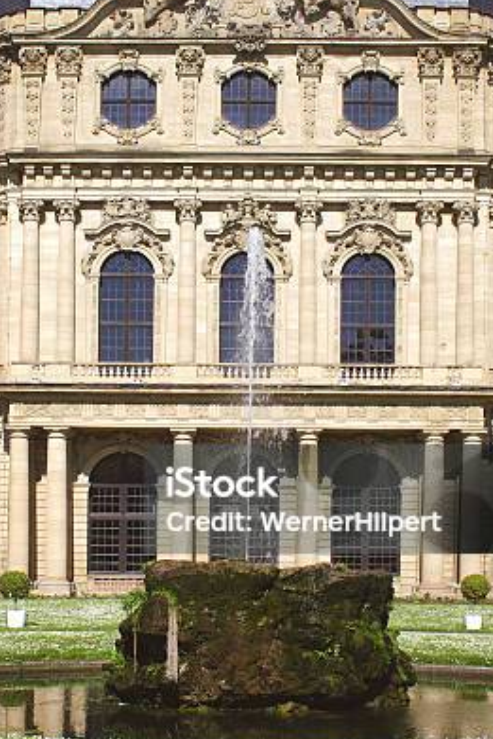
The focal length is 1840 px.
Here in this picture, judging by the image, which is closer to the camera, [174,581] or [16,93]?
[174,581]

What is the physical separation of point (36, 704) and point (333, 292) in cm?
3444

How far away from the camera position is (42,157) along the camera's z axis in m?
57.3

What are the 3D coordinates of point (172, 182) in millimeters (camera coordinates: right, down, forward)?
(-2322, -5894, 57846)

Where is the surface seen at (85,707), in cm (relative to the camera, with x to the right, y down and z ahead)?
(-208, 438, 2398)

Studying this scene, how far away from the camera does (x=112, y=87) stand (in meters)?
58.5

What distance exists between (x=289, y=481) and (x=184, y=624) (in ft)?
110

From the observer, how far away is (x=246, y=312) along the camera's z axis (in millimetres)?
57506

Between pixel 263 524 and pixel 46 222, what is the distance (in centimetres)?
1167

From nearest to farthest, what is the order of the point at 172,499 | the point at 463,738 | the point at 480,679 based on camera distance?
1. the point at 463,738
2. the point at 480,679
3. the point at 172,499

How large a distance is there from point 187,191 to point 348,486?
414 inches

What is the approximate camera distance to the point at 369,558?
5749 cm

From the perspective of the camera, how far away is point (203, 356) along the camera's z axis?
57.3m

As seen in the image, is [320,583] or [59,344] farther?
[59,344]

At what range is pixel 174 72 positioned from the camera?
2297 inches

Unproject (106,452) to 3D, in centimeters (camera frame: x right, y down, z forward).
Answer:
(-438, 260, 5768)

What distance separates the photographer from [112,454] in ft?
190

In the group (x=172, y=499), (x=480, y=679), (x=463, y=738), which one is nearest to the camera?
(x=463, y=738)

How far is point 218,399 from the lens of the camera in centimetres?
5631

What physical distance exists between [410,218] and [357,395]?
6205 mm

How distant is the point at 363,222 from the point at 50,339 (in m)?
10.5

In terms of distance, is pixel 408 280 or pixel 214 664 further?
pixel 408 280

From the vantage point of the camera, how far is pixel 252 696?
23.2m
